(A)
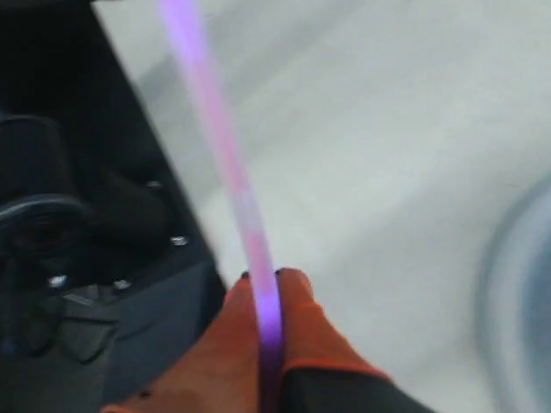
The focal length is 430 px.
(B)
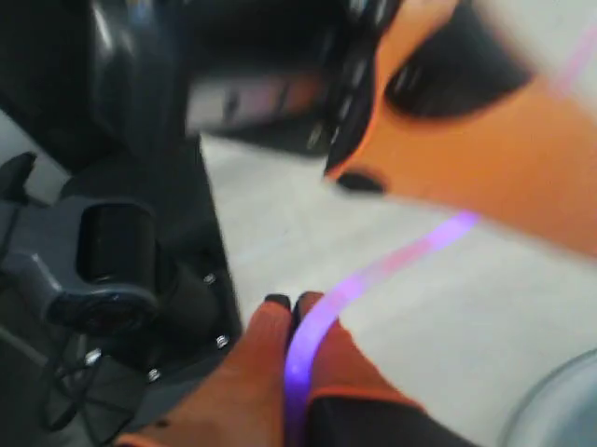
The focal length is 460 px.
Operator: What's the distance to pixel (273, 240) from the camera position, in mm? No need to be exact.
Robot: 538 mm.
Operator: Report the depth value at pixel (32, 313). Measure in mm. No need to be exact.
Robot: 356 mm.
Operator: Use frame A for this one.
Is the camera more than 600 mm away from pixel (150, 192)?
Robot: Nope.
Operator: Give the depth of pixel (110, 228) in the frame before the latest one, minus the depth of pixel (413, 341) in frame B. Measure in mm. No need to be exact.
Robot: -54 mm.
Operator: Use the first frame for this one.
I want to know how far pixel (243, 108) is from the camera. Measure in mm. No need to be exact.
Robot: 460 mm.
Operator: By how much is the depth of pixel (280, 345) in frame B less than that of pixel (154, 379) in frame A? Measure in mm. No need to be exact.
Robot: 311 mm.
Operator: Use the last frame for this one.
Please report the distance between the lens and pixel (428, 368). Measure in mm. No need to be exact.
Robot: 392 mm.
